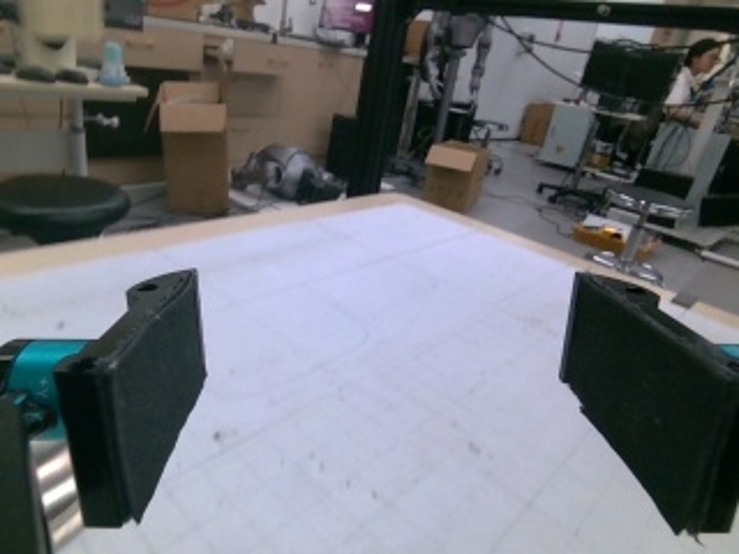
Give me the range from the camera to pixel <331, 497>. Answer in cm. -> 24.5 cm
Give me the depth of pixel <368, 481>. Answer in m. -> 0.259 m
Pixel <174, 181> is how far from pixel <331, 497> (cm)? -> 229.3 cm
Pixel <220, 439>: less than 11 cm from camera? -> Nope
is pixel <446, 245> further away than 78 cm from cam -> Nope
